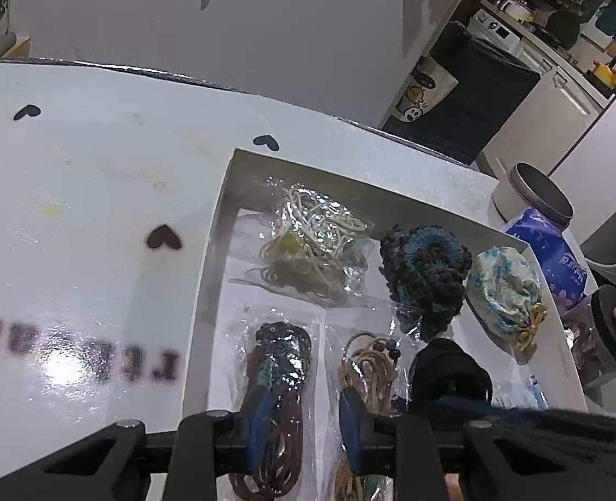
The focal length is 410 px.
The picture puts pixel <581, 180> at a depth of one hundred fifty-six centimetres.
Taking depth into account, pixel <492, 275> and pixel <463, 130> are one hundred seven centimetres apart.
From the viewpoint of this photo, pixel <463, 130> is one hundred twenty-seven centimetres away.
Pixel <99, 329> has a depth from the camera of twenty-three centimetres.
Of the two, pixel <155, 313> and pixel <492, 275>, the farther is pixel <492, 275>.
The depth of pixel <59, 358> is twenty-one centimetres.
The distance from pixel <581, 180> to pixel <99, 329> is one hundred ninety-six centimetres.
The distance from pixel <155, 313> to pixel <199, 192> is twelve centimetres.
